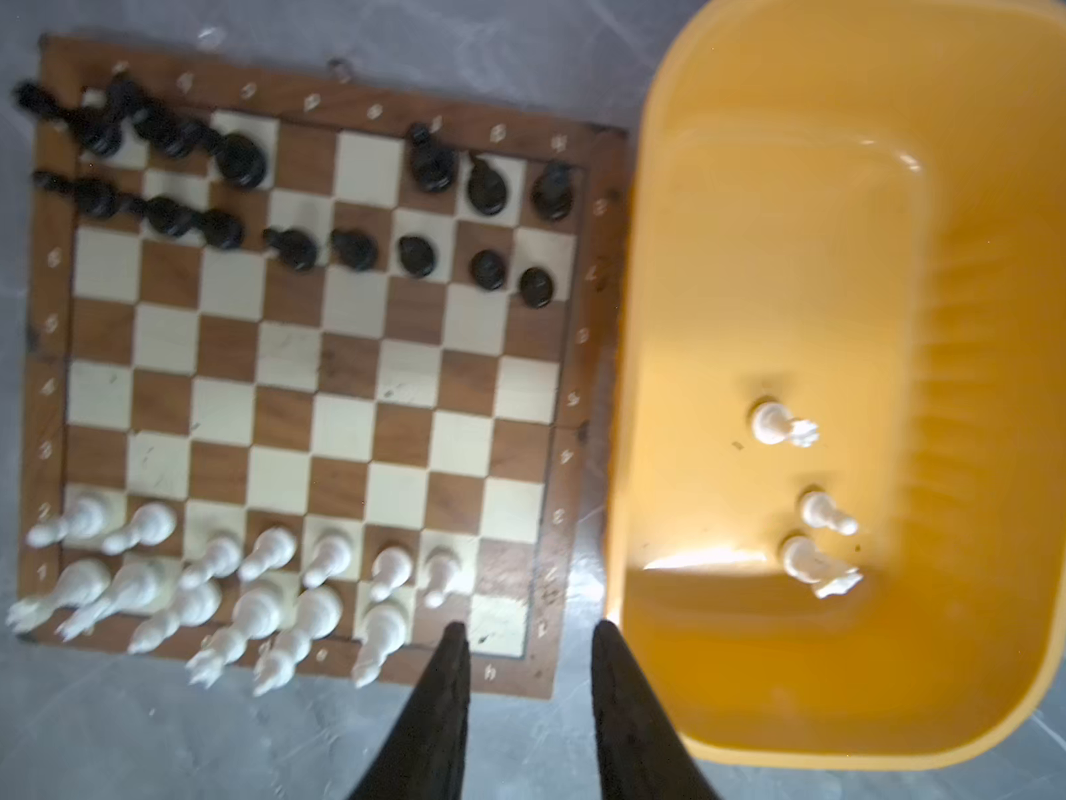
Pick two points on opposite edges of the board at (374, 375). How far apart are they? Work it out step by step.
Physical span ≈ 23.8 cm
Edge pixels: (27, 337), (591, 400)
Span in pixels = sqrt((591 - 27)^2 + (400 - 337)^2) = 568 px
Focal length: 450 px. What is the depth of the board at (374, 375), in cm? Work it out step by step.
Distance = focal length * physical span / span in pixels = 450 * 23.8 / 568 = 18.9 cm
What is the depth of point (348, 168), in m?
0.18
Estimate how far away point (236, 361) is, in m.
0.19
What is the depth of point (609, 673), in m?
0.08
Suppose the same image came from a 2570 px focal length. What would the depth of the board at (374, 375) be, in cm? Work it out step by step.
Distance = focal length * physical span / span in pixels = 2570 * 23.8 / 568 = 107.7 cm
